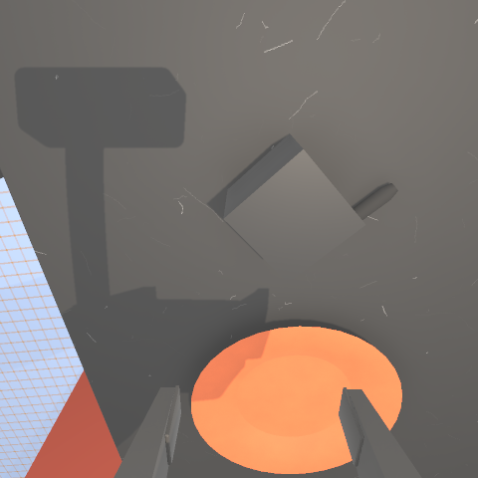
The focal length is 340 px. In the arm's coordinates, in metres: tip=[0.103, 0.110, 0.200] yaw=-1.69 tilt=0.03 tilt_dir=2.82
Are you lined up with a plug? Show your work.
Plug: pixel (375, 200)
Where the gripper would land: (252, 253)
Error right in the picture ≈ 0.081 m
Error up in the picture ≈ 0.047 m
Picture right, in the arm's axes = (cos(yaw), sin(yaw)) = (cos(-1.69), sin(-1.69)) = (-0.119, -0.993)
Picture up, in the arm's axes = (-sin(yaw), cos(yaw)) = (0.993, -0.119)
Move = error right × picture right + error up × picture up = 0.081 × (-0.119, -0.993) + 0.047 × (0.993, -0.119) = (0.037, -0.086) m
Target = tip + move = (0.103, 0.110) + (0.037, -0.086) = (0.140, 0.024) m
Length of the move = √(0.037² + (-0.086)²) = 0.094 m
Lined up (within 0.02 m)? 0.094 ≥ 0.02, so no
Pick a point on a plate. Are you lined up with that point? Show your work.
Plate: pixel (290, 397)
Where the gripper would land: (252, 253)
Error right in the picture ≈ 0.040 m
Error up in the picture ≈ -0.146 m
Picture right, in the arm's axes = (cos(yaw), sin(yaw)) = (cos(-1.69), sin(-1.69)) = (-0.119, -0.993)
Picture up, in the arm's axes = (-sin(yaw), cos(yaw)) = (0.993, -0.119)
Move = error right × picture right + error up × picture up = 0.040 × (-0.119, -0.993) + (-0.146) × (0.993, -0.119) = (-0.150, -0.022) m
Target = tip + move = (0.103, 0.110) + (-0.150, -0.022) = (-0.047, 0.088) m
Length of the move = √((-0.150)² + (-0.022)²) = 0.152 m
Lined up (within 0.02 m)? 0.152 ≥ 0.02, so no
